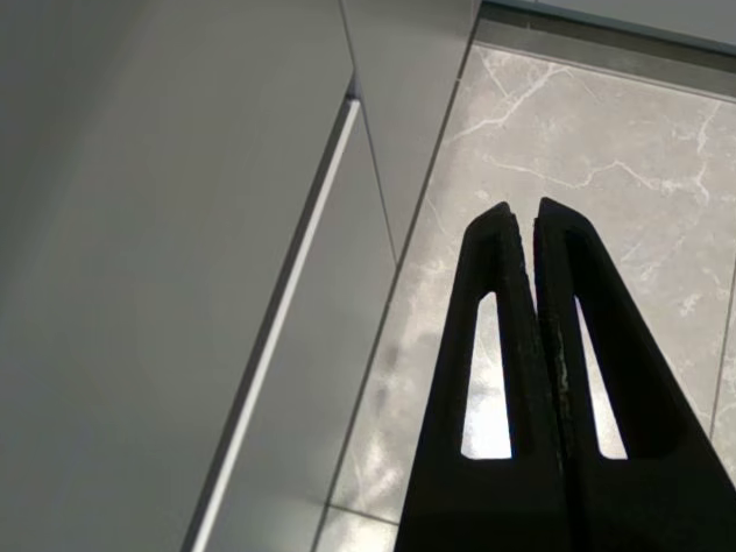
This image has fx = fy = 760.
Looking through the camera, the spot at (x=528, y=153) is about 0.913 metres away.
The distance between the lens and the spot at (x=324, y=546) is 0.825 metres.
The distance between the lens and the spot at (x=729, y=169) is 0.887 metres.
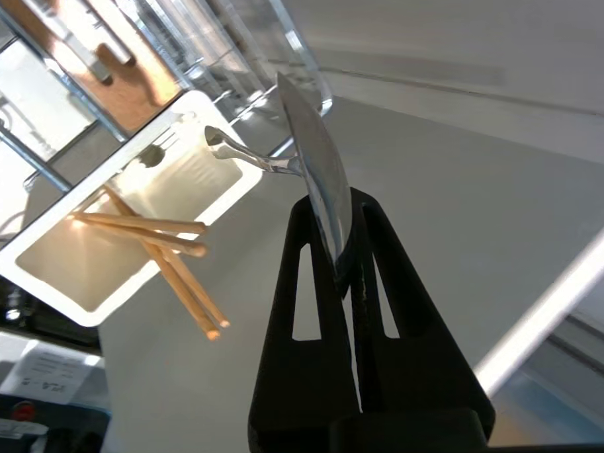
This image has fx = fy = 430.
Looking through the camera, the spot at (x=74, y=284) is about 0.274 metres away.
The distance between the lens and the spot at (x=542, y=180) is 0.199 metres.
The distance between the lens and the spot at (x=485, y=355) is 0.158 metres.
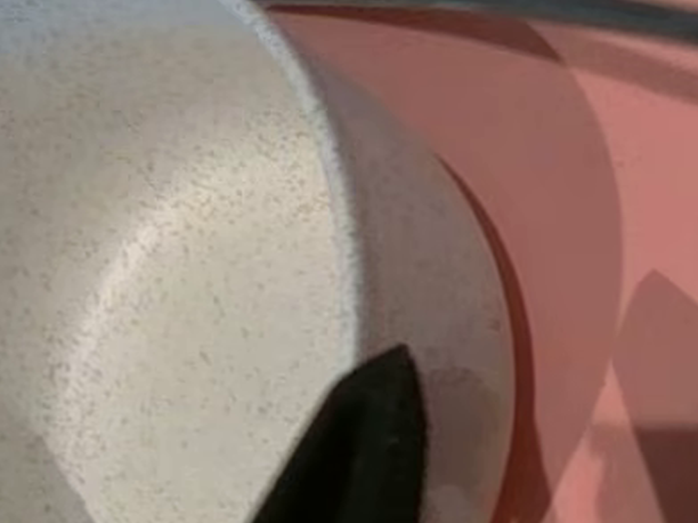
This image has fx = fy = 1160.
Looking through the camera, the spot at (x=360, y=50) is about 0.242 metres away.
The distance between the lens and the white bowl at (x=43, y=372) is 0.257 metres.
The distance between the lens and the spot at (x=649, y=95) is 0.203 metres.
